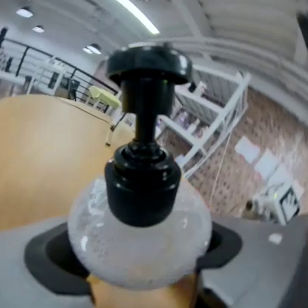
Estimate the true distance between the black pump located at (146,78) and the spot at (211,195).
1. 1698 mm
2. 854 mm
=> 1
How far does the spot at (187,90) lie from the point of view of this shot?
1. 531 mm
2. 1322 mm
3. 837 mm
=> 2
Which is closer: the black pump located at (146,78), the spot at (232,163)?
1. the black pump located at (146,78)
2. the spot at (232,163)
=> 1
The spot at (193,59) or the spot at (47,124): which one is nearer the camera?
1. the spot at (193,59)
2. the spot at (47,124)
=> 2
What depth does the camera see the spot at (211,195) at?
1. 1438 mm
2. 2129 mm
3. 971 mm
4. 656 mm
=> 1
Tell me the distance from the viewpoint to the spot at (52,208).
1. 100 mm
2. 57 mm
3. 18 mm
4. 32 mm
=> 1
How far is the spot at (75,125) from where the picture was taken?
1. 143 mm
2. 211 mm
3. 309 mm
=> 3
